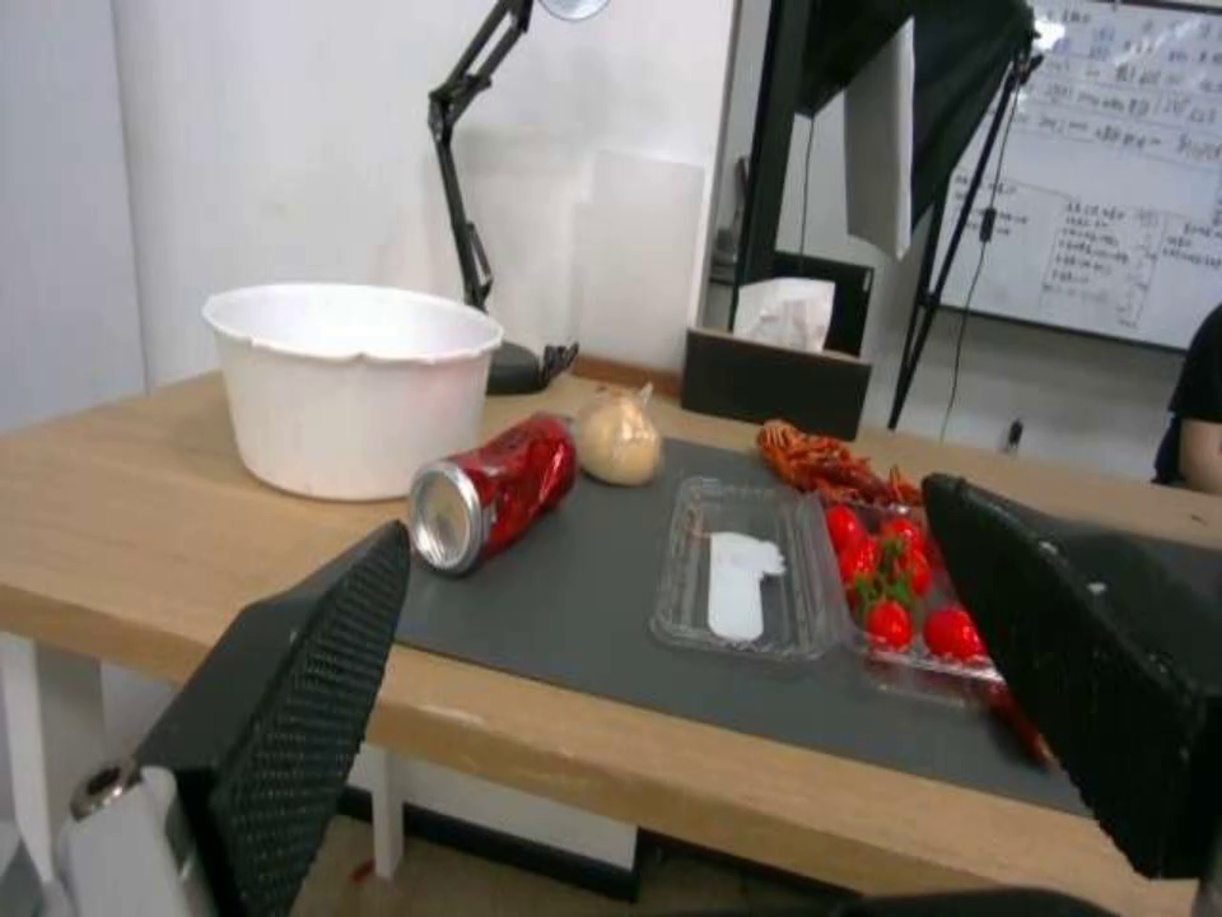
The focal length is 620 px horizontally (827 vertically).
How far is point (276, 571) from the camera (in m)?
0.38
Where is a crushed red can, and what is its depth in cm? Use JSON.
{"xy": [472, 501], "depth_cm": 37.6}
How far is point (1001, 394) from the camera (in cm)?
272.1
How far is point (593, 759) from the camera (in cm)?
28.5
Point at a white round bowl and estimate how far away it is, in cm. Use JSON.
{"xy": [354, 383], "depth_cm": 42.4}
